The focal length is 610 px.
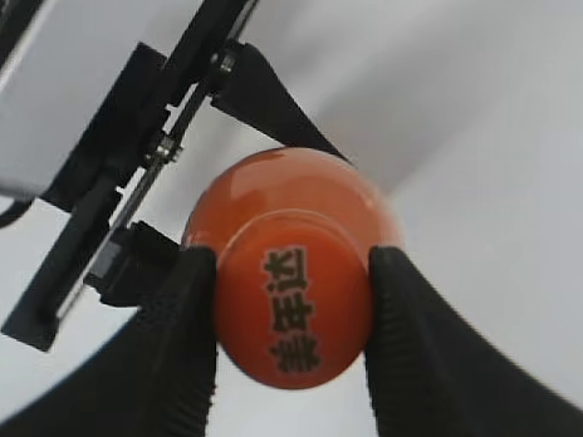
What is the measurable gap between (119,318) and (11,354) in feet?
0.21

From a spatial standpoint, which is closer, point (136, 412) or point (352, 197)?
point (136, 412)

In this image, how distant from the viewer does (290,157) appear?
0.518 ft

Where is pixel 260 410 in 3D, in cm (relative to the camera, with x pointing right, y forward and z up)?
(-1.7, 35.4, -10.6)

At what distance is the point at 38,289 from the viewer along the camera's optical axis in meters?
0.22

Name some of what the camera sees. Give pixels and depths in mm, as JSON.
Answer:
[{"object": "orange cap", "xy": [294, 318], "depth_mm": 106}]

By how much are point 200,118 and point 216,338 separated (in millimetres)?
243

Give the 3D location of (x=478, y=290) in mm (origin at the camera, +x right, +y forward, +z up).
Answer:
(103, 344, -40)

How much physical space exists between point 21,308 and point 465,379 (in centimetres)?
18.8

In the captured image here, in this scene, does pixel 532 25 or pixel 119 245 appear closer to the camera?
pixel 119 245

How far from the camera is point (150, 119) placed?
20.0 centimetres

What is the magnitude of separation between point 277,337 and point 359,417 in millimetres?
265

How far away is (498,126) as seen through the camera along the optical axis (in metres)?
0.34

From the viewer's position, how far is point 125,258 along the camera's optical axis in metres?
0.23

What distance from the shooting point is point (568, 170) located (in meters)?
0.34

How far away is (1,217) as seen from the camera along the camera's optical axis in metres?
0.22

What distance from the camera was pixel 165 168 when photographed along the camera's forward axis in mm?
342
